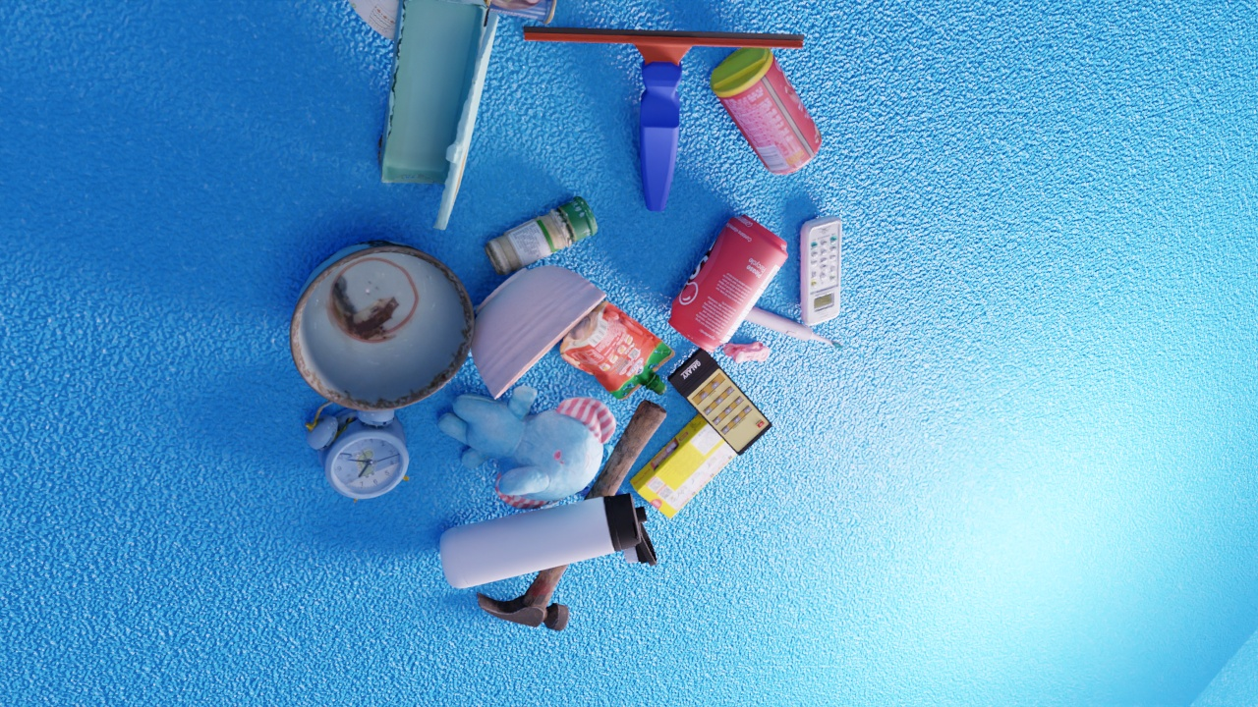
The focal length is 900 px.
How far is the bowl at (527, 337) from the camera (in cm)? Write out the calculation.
Opposite edges: (488, 391), (598, 288)
Real span across the view ≈ 14.7 cm
Apparent span = √((598 - 488)² + (391 - 288)²) = 151 px
Distance from the camera = focal length · real span / apparent span = 900 · 14.7 / 151 = 87.6 cm
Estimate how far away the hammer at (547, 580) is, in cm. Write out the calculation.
Opposite edges: (665, 410), (491, 614)
Real span across the view ≈ 31.8 cm
Apparent span = √((665 - 491)² + (614 - 410)²) = 268 px
Distance from the camera = focal length · real span / apparent span = 900 · 31.8 / 268 = 106.8 cm
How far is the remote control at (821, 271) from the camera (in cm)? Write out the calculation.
Opposite edges: (820, 217), (820, 323)
Real span across the view ≈ 12.4 cm
Apparent span = 323 - 217 = 106 px
Distance from the camera = focal length · real span / apparent span = 900 · 12.4 / 106 = 105.3 cm
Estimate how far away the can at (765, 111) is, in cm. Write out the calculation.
Opposite edges: (729, 54), (805, 164)
Real span across the view ≈ 13.4 cm
Apparent span = √((805 - 729)² + (164 - 54)²) = 134 px
Distance from the camera = focal length · real span / apparent span = 900 · 13.4 / 134 = 90.0 cm
